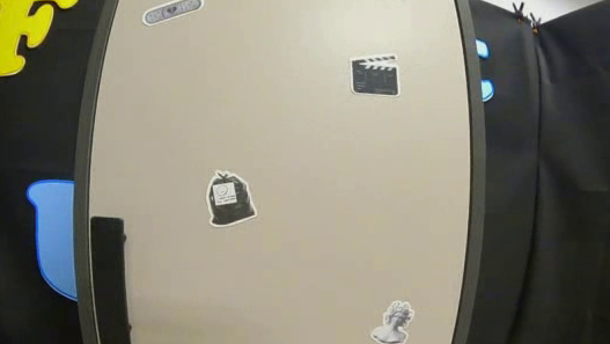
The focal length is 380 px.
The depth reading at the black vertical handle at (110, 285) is 287 mm.
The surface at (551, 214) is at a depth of 947 mm.
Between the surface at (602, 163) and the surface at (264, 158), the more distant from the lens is the surface at (602, 163).
